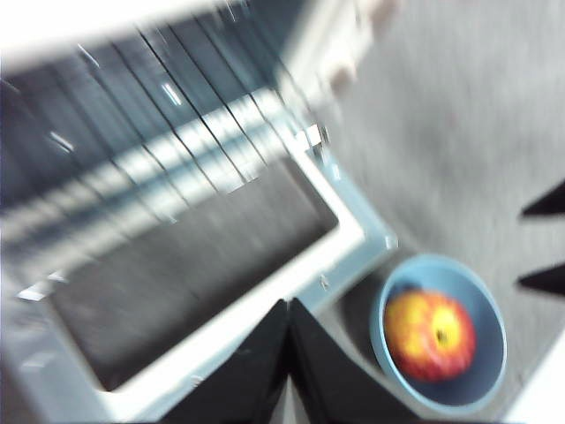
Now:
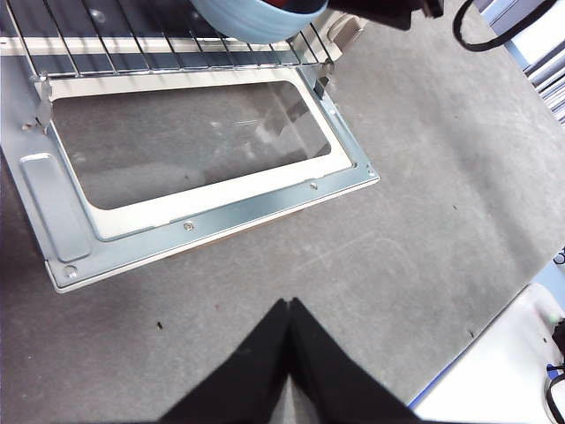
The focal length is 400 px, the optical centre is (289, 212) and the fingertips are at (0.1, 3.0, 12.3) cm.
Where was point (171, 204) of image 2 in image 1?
[180, 359]
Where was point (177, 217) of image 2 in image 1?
[184, 375]
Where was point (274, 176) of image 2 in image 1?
[282, 277]
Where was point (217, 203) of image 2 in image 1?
[225, 340]
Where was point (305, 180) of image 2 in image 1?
[314, 275]
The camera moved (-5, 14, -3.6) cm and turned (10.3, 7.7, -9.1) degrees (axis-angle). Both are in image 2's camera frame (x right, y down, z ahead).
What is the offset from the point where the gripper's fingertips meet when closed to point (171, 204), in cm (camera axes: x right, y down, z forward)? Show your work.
In image 1: (180, 359)
Lens distortion: small
Without the rotation = (180, 359) rotated by (-10.3, -7.7, 9.1) degrees = (75, 431)
Disparity in y = 431 - 204 = 227 px
Pixels from centre = 431 - 212 = 219 px
Depth = (focal length * move down - pixels from centre * move ahead) / disparity = (400 * 14 - 219 * (-3.6)) / 227 = (5600 - (-788.4)) / 227 = 6388.4 / 227 = 28.1 cm
Right of the camera = (x - centre x) * depth / focal length = (171 - 289) * 28.1 / 400 = -8.3 cm
Down from the camera = (y - centre y) * depth / focal length = (204 - 212) * 28.1 / 400 = -0.6 cm
From the fingertips = (right, down, depth) - fingertips = (-8.3, -0.6, 28.1) - (0.1, 3.0, 12.3) = (-8.4, -3.6, 15.8) cm
If I closed now, would that point be between the fingertips? no
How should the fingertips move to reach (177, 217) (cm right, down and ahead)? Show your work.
In image 1: (184, 375)
Lens distortion: small
Without the rotation = (184, 375) rotated by (-10.3, -7.7, 9.1) degrees = (76, 451)
Disparity in y = 451 - 217 = 234 px
Pixels from centre = 451 - 212 = 239 px
Depth = (focal length * move down - pixels from centre * move ahead) / disparity = (400 * 14 - 239 * (-3.6)) / 234 = (5600 - (-860.4)) / 234 = 6460.4 / 234 = 27.6 cm
Right of the camera = (x - centre x) * depth / focal length = (177 - 289) * 27.6 / 400 = -7.7 cm
Down from the camera = (y - centre y) * depth / focal length = (217 - 212) * 27.6 / 400 = 0.3 cm
From the fingertips = (right, down, depth) - fingertips = (-7.7, 0.3, 27.6) - (0.1, 3.0, 12.3) = (-7.8, -2.7, 15.3) cm
If I closed now, would that point be between the fingertips? no
